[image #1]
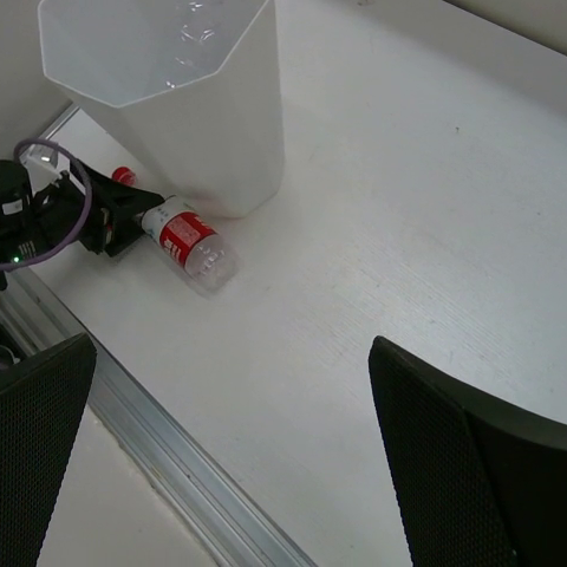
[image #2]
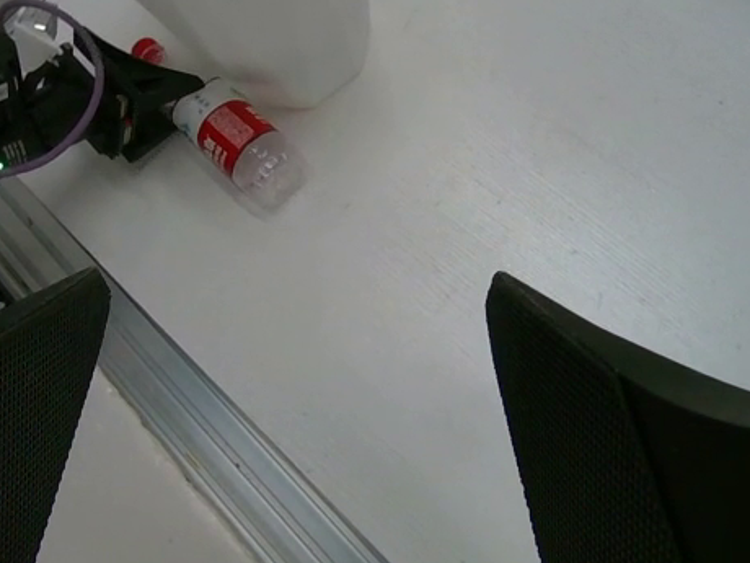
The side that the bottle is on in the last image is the left.
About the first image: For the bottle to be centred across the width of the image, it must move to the right.
